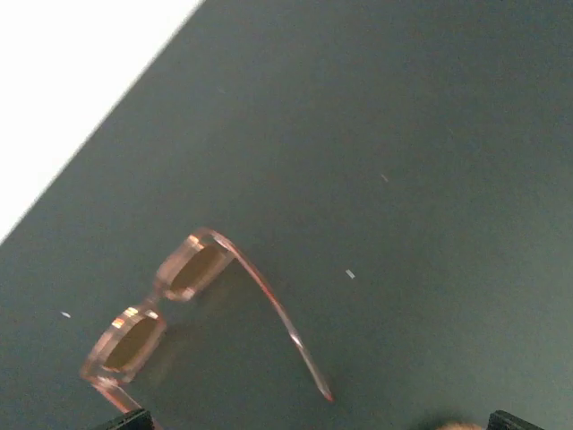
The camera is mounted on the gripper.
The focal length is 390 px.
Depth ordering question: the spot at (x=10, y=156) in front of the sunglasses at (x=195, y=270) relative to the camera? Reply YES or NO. NO
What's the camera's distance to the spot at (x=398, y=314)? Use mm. approx. 256 mm
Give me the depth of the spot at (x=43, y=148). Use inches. approx. 20.0 in
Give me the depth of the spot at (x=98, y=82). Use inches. approx. 20.6 in
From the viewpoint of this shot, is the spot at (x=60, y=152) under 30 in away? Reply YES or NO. YES
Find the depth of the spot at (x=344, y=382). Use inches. approx. 10.0 in
